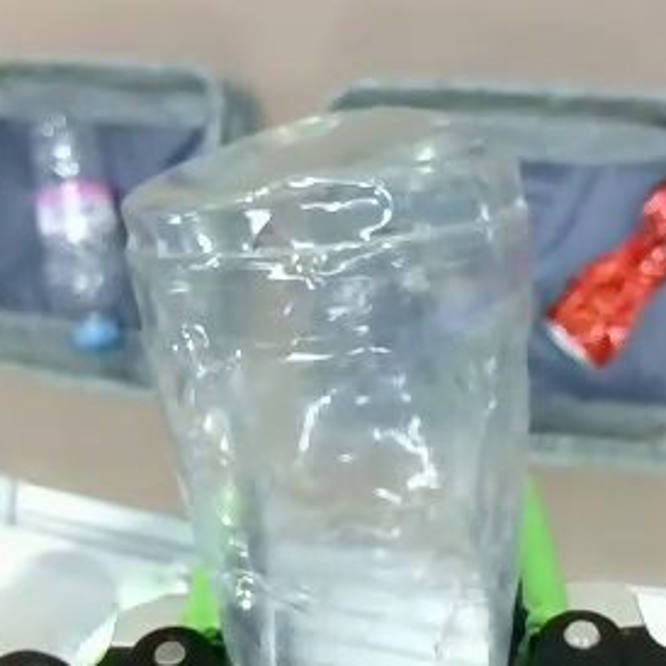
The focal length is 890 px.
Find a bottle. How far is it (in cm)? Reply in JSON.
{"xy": [76, 205], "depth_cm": 62.2}
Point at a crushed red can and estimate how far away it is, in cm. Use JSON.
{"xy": [594, 317], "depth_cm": 53.6}
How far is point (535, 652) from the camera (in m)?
0.104
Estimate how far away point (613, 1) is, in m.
0.569
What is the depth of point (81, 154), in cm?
63.6
